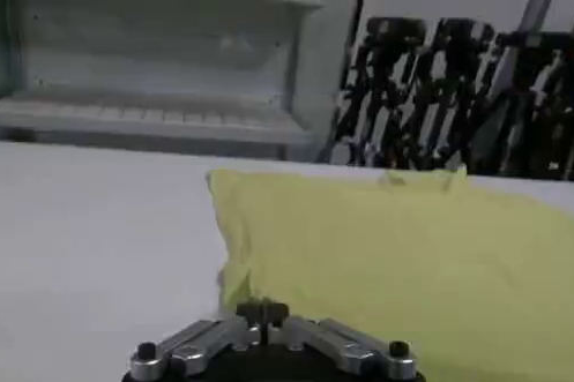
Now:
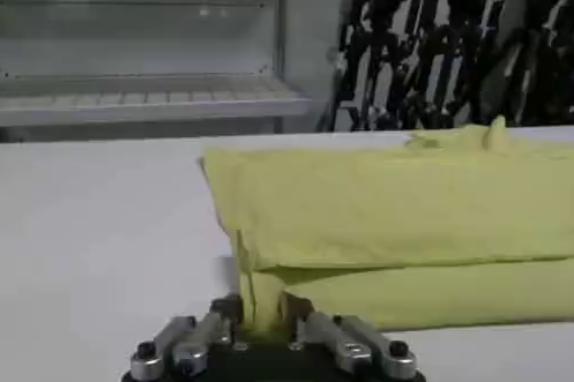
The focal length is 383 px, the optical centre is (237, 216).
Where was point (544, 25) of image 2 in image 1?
[531, 88]
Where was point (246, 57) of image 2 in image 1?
[259, 87]
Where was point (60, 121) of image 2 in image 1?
[86, 129]
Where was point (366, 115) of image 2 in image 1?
[362, 152]
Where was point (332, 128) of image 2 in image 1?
[328, 160]
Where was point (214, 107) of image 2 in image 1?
[224, 131]
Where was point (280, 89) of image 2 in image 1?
[285, 120]
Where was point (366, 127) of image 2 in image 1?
[362, 162]
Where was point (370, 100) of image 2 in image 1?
[367, 139]
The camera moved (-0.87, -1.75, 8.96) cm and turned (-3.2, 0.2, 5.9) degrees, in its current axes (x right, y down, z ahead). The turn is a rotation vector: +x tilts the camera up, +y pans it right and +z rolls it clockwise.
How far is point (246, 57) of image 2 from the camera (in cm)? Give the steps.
Match in image 1: (259, 87)
Lens distortion: small
Without the rotation = (259, 87) rotated by (3.2, -0.2, -5.9) degrees = (243, 61)
Parallax in y = 61 - 57 = 4 px, too small to triangulate
Depth by eye ≈ 123.1 cm
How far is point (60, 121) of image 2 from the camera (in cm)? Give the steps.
Match in image 1: (86, 129)
Lens distortion: small
Without the rotation = (86, 129) rotated by (3.2, -0.2, -5.9) degrees = (73, 122)
Parallax in x = 73 - 60 = 13 px
Pixels from centre = 73 - 237 = -164 px
Depth = (focal length · move right - pixels from centre · move ahead) / parallax = (383 · (-0.87) - (-164) · 8.96) / 13 = (-333.21 - (-1469.44)) / 13 = 1136.23 / 13 = 87.4 cm
